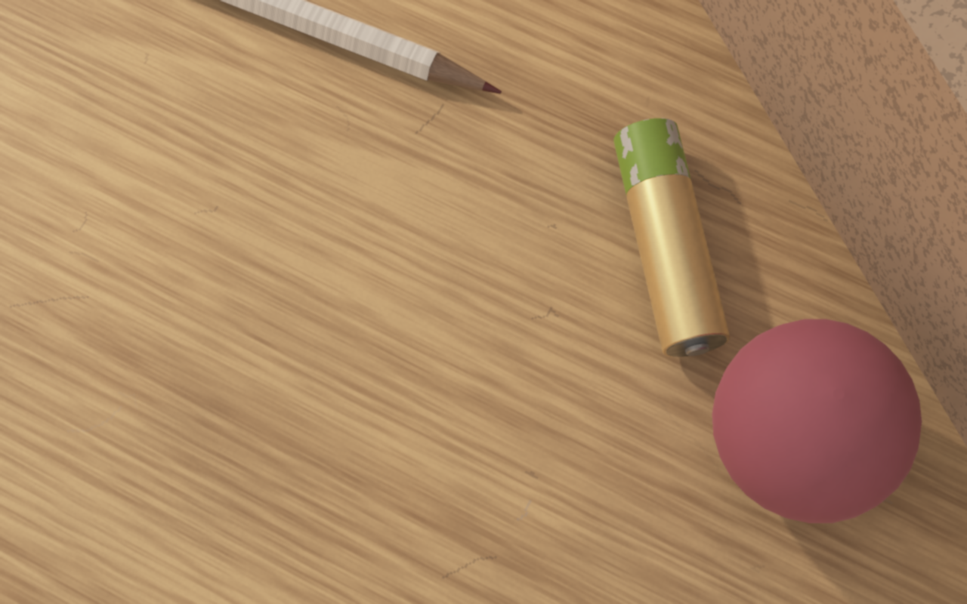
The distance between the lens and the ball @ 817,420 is 262 mm.
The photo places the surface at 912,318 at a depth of 298 mm.
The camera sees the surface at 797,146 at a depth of 317 mm.
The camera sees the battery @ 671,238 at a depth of 300 mm.
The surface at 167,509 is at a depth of 297 mm.
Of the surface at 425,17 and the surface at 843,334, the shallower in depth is the surface at 843,334.
